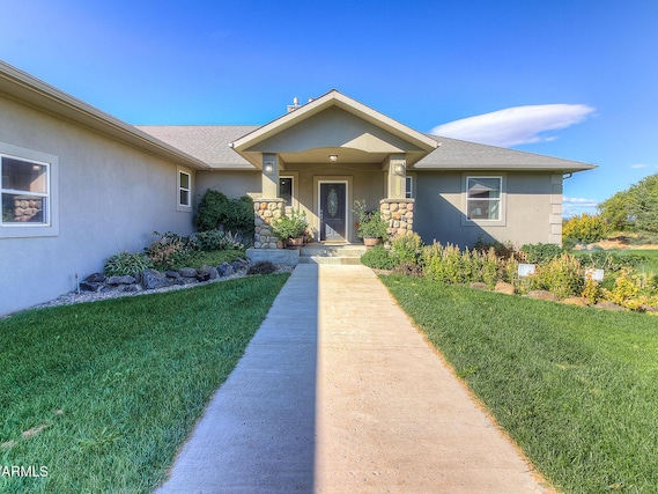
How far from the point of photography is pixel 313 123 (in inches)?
375

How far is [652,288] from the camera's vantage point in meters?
7.12

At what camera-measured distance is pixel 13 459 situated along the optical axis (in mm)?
1965

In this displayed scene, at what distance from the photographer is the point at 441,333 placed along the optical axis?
434 centimetres

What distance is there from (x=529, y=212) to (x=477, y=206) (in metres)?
1.84

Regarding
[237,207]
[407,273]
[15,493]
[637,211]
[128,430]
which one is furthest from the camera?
[637,211]

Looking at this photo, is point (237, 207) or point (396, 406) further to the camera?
point (237, 207)

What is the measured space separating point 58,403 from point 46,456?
73 centimetres

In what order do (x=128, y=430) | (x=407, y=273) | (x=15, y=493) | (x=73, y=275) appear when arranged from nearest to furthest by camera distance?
(x=15, y=493)
(x=128, y=430)
(x=73, y=275)
(x=407, y=273)

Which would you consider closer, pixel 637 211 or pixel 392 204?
pixel 392 204

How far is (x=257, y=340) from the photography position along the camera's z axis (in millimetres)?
4083

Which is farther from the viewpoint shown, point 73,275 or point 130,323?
point 73,275

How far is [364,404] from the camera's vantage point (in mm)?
2762

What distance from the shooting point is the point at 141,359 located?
3404 millimetres

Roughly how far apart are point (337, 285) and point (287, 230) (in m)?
2.95

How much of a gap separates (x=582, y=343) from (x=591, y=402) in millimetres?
1745

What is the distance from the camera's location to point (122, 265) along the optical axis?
25.2 feet

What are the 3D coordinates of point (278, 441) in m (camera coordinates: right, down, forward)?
(-0.33, 1.23, 2.25)

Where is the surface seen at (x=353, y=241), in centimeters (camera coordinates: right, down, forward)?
(86, -21, 1288)

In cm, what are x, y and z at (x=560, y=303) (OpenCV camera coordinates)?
(407, 100, 641)

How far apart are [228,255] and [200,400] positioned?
24.2 ft

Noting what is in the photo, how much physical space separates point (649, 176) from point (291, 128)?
32394 millimetres

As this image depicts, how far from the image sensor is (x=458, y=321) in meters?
4.85
